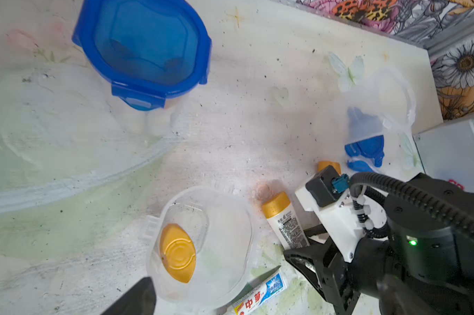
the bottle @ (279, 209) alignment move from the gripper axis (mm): right by 11; down by 114
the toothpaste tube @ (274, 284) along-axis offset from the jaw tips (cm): 15.1
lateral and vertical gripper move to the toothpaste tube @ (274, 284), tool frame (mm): right by 5; down by 200
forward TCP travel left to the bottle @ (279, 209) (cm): 19.4
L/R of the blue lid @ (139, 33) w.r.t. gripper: left
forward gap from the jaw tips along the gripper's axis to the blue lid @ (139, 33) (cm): 12.4
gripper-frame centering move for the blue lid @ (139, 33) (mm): left by 93; up by 87
